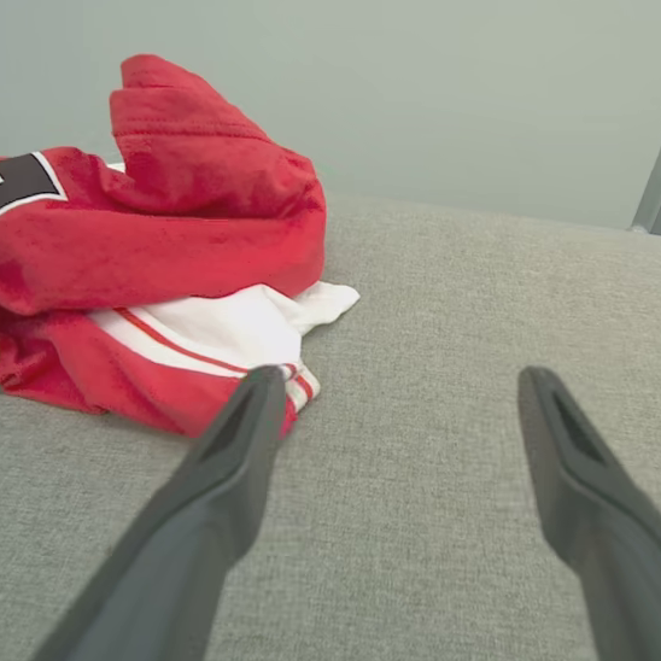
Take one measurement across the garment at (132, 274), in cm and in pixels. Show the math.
True size ≈ 14.0 cm
Edges: (37, 399), (250, 121)
Apparent size = √((250 - 37)² + (399 - 121)²) = 350 px
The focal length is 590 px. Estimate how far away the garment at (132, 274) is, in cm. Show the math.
Distance = focal length × true size / apparent size = 590 × 14.0 / 350 = 23.6 cm
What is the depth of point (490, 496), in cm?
21.1
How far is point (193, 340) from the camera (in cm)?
23.4
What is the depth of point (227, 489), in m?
0.082
